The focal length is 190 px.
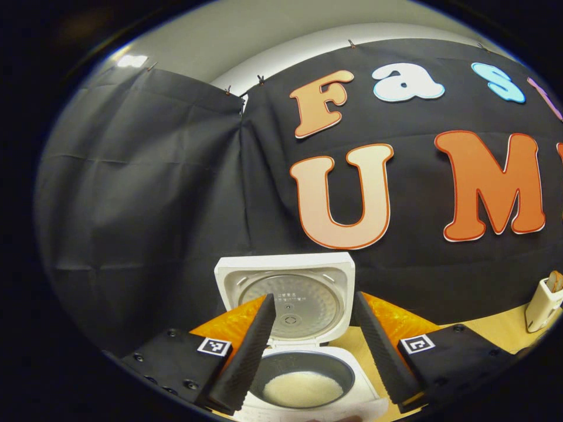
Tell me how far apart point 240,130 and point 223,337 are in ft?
3.482

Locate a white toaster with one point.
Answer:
(546, 301)

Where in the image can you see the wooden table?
(499, 328)

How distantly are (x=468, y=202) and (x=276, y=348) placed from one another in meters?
0.583

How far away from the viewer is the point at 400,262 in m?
0.392

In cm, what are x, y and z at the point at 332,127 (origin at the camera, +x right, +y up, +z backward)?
(15.4, 30.8, -53.4)

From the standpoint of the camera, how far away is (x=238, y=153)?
899mm

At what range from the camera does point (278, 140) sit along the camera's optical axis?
2.469ft

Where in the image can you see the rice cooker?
(303, 387)

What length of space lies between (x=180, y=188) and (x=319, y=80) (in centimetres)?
73.9

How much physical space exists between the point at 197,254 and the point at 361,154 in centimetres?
67.3

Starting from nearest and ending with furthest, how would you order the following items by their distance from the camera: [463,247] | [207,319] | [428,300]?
[463,247] → [428,300] → [207,319]

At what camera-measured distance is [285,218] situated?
0.737m

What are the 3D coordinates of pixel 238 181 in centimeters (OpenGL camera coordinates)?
(-20.4, 15.5, -85.2)

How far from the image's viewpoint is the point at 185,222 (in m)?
0.644

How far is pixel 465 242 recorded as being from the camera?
27.8cm

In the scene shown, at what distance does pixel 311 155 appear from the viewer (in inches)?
23.29

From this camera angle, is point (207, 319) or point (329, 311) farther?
point (207, 319)

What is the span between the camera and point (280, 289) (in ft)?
0.971

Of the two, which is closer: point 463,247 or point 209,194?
point 463,247
